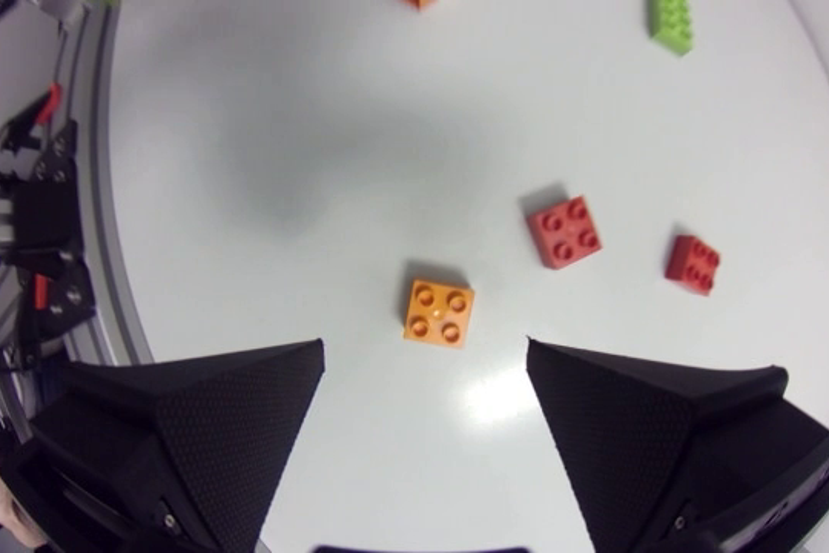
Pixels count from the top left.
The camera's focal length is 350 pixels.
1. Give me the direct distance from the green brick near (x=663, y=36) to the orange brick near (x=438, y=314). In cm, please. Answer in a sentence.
The vector from the green brick near (x=663, y=36) to the orange brick near (x=438, y=314) has a length of 25.4 centimeters.
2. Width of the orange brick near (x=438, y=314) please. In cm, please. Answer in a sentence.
A gripper closing on the orange brick near (x=438, y=314) needs an opening of about 3.1 centimeters.
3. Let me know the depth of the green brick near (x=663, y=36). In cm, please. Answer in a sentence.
The camera sees the green brick near (x=663, y=36) at a depth of 17.4 centimeters.
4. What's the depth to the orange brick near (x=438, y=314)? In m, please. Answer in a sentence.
The orange brick near (x=438, y=314) has a depth from the camera of 0.175 meters.
